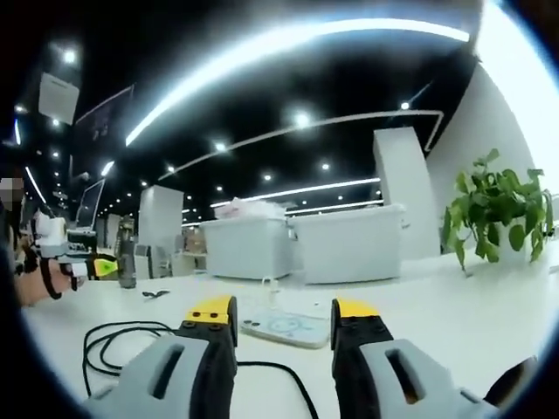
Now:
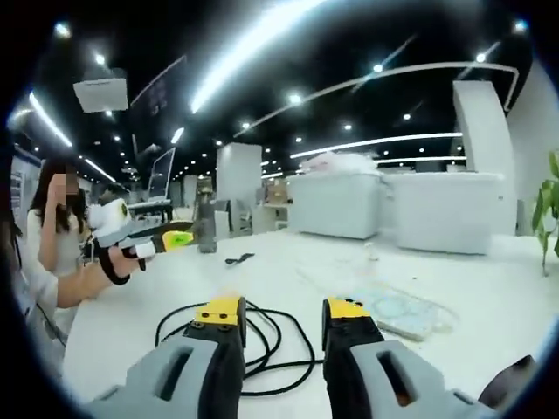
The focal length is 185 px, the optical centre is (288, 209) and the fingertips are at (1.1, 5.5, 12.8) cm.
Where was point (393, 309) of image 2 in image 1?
[288, 326]
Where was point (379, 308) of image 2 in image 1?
[273, 325]
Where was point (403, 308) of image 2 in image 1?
[297, 325]
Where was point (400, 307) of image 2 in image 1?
[294, 324]
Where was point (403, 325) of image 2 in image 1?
[299, 337]
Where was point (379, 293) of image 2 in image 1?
[276, 316]
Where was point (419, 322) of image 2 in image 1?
[316, 334]
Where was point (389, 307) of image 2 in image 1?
[285, 325]
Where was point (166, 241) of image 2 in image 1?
[96, 266]
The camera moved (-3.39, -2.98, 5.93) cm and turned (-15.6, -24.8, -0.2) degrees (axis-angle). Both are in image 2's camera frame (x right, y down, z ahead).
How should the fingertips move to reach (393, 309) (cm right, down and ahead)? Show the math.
In image 1: (288, 326)
Lens distortion: too large to triangulate
Depth ≈ 20.2 cm
Right of the camera ≈ 14.8 cm
Down from the camera ≈ 14.1 cm
Offset = (right, down, depth) - fingertips = (14.8, 14.1, 20.2) - (1.1, 5.5, 12.8) = (13.7, 8.6, 7.4) cm
Between the fingers? no
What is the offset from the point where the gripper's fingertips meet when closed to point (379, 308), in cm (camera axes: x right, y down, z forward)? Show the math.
In image 1: (273, 325)
Lens distortion: too large to triangulate
Depth ≈ 21.2 cm
Right of the camera ≈ 12.9 cm
Down from the camera ≈ 14.1 cm
Offset = (right, down, depth) - fingertips = (12.9, 14.1, 21.2) - (1.1, 5.5, 12.8) = (11.8, 8.6, 8.4) cm
Between the fingers? no
